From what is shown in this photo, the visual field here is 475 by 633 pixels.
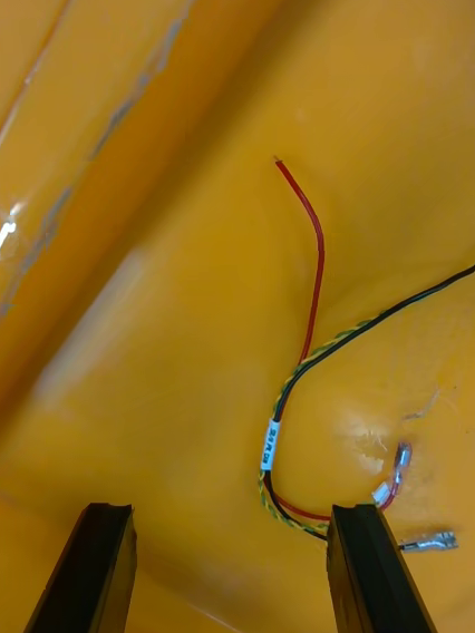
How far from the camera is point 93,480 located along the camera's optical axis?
0.193m

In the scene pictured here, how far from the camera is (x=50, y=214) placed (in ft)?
0.259

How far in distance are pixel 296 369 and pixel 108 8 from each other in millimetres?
126

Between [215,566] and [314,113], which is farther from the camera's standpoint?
[215,566]

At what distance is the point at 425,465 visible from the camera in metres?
0.179

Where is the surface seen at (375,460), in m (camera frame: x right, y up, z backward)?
(0.056, -0.058, -0.180)

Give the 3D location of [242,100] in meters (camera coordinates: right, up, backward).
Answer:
(0.001, 0.063, -0.127)

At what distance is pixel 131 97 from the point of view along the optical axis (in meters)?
0.070

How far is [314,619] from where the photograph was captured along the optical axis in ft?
0.735

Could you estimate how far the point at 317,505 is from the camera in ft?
0.629

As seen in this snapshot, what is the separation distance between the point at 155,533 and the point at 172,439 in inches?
2.22

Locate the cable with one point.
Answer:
[312, 312]

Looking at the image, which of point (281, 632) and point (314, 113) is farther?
point (281, 632)

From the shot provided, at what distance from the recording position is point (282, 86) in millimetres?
125

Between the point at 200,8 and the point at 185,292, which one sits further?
the point at 185,292

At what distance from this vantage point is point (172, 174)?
13.6 cm

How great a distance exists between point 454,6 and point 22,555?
0.255 metres

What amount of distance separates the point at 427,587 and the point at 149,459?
0.476 feet
